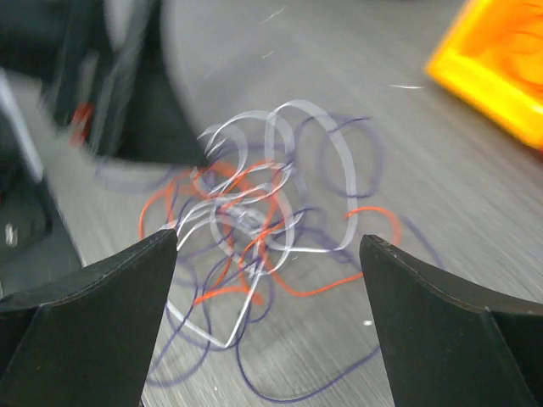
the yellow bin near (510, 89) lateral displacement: 20.3 cm right.
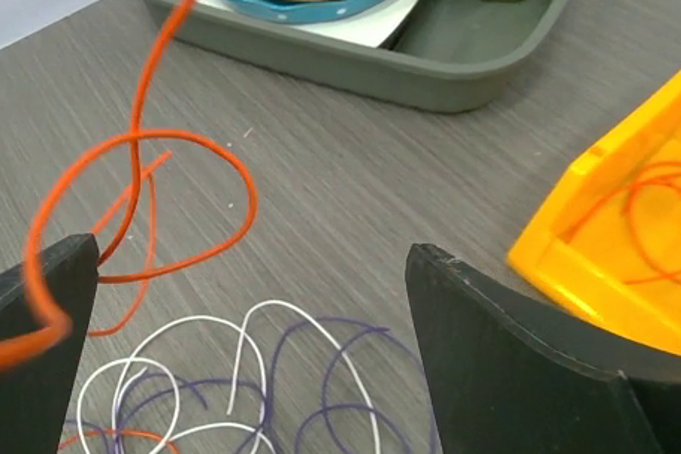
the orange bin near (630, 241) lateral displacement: 22.9 cm right.
